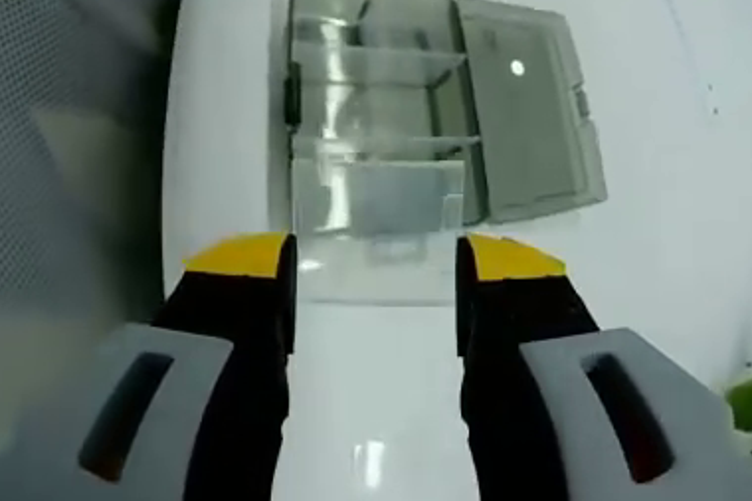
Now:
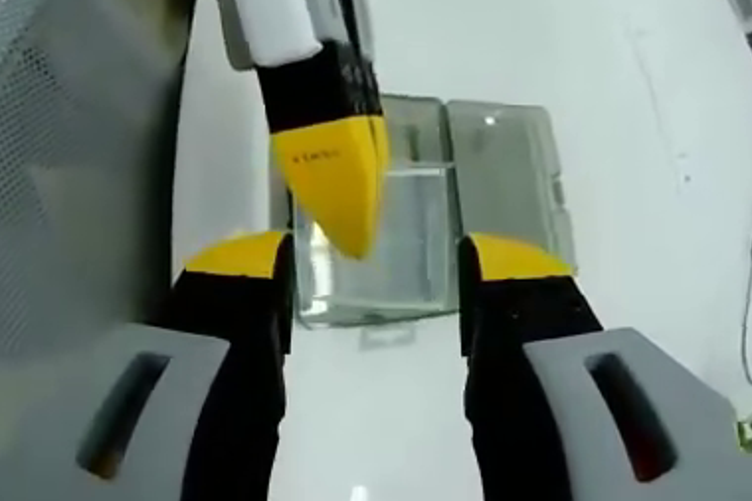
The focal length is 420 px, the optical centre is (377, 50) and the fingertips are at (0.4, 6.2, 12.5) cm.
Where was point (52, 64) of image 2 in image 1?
out of view
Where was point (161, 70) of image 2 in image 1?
out of view
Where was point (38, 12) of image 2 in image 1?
out of view
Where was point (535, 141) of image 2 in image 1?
[554, 48]
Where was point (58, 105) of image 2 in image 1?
out of view
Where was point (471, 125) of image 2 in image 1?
[484, 23]
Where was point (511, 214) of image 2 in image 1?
[531, 118]
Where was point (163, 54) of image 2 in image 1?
out of view
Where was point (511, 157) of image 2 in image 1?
[529, 60]
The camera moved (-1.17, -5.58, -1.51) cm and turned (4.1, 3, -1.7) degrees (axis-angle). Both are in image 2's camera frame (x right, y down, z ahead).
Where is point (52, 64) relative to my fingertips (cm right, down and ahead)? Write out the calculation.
In image 1: out of view, so can't triangulate
Depth ~ 17.7 cm
Right of the camera ~ -17.6 cm
Down from the camera ~ 0.7 cm
From the fingertips = (right, down, depth) - fingertips = (-17.6, 0.7, 17.7) - (0.4, 6.2, 12.5) = (-18.0, -5.5, 5.2) cm
Would the fingertips close on that exact spot? no
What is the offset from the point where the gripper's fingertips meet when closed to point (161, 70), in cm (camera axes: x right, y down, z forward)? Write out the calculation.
In image 1: out of view, so can't triangulate
Depth ~ 28.5 cm
Right of the camera ~ -16.2 cm
Down from the camera ~ 1.4 cm
From the fingertips = (right, down, depth) - fingertips = (-16.2, 1.4, 28.5) - (0.4, 6.2, 12.5) = (-16.6, -4.8, 16.0) cm
Would the fingertips close on that exact spot? no
